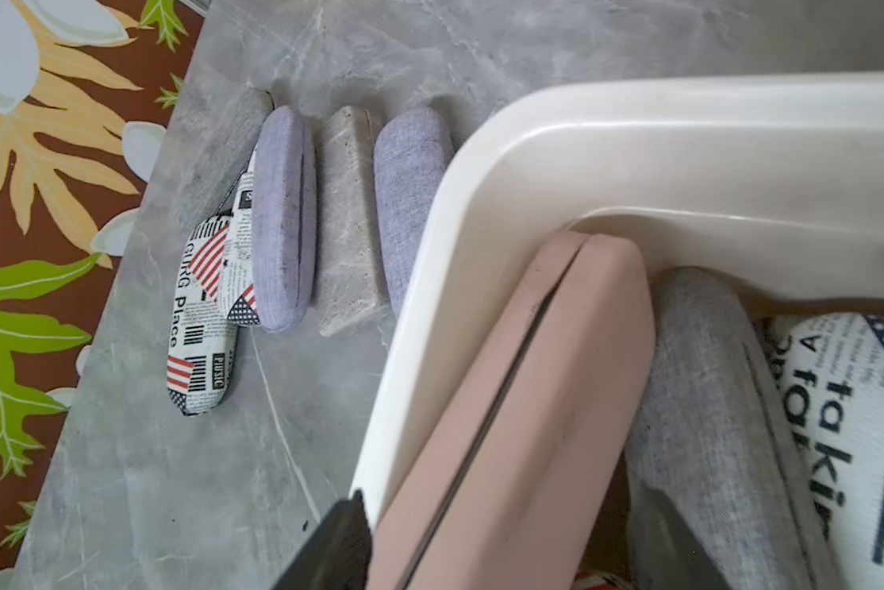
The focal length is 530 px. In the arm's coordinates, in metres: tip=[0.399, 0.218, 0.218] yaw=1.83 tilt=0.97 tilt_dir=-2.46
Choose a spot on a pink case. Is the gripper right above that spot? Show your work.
Pink case: pixel (505, 452)
Where the gripper would land: (700, 487)
Error right in the image: about -0.020 m
Error up in the image: about 0.013 m
Image right, in the arm's axes = (cos(yaw), sin(yaw)) = (cos(1.83), sin(1.83)) = (-0.256, 0.967)
Image up, in the arm's axes = (-sin(yaw), cos(yaw)) = (-0.967, -0.256)
Move = error right * image right + error up * image up = -0.020 * (-0.256, 0.967) + 0.013 * (-0.967, -0.256) = (-0.007, -0.023) m
Target = tip + move = (0.399, 0.218) + (-0.007, -0.023) = (0.392, 0.195) m
Length of the move = sqrt((-0.007)^2 + (-0.023)^2) = 0.024 m
Lined up (within 0.02 m)? 0.024 >= 0.02, so no
